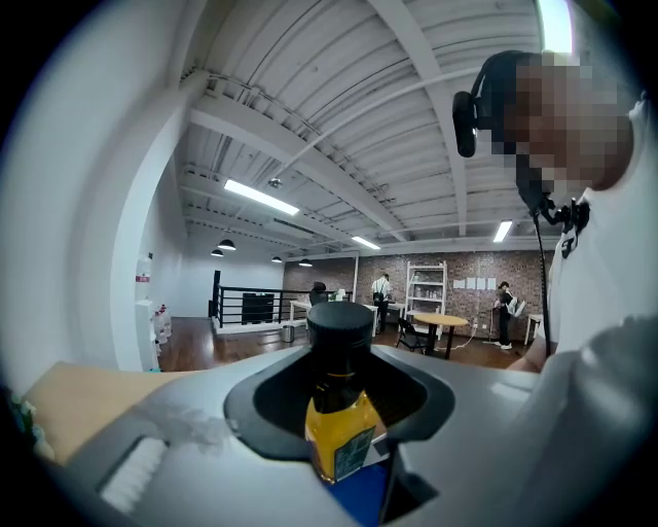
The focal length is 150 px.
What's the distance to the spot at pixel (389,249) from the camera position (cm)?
498.9 cm
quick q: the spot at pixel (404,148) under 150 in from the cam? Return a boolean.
true
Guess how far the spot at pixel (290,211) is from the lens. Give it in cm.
243.8 cm
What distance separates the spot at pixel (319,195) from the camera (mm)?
2920 mm
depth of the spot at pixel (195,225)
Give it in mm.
4494 mm
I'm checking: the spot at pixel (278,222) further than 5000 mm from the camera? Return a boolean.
false
